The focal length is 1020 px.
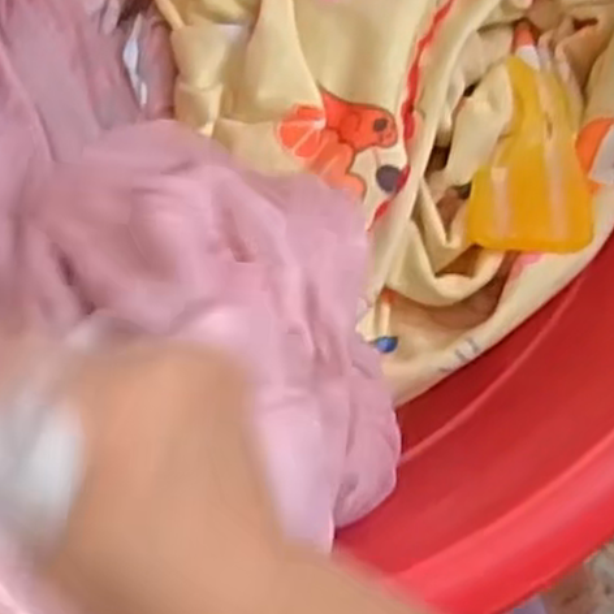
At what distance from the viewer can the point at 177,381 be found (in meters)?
0.266

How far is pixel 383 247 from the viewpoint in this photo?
1.618 feet

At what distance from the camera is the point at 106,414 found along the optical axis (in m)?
0.251

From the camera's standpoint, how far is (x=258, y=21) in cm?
49.8

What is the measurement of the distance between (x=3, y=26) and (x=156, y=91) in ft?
0.324

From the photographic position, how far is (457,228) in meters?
0.516

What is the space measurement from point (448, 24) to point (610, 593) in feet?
1.209

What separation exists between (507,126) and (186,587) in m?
0.338

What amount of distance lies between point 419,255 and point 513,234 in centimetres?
4.6

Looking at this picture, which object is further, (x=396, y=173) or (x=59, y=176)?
(x=396, y=173)

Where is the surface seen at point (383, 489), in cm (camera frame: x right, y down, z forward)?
(3.3, 8.1, 45.8)

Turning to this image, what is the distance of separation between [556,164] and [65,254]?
25.9 centimetres

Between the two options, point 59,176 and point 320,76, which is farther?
point 320,76

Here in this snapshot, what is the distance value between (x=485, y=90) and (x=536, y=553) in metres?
0.233

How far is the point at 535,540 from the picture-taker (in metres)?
0.415

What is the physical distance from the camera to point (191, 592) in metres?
0.262

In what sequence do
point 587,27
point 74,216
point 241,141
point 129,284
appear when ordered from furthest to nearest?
point 587,27 → point 241,141 → point 74,216 → point 129,284

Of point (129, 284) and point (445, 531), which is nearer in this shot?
point (129, 284)

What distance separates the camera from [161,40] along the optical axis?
52.7 centimetres

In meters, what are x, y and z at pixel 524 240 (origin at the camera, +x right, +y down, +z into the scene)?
(0.105, -0.033, 0.503)

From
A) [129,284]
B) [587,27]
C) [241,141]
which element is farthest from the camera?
[587,27]

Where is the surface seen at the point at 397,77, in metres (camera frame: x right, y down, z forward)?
(0.042, -0.108, 0.481)

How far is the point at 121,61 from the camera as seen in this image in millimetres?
534
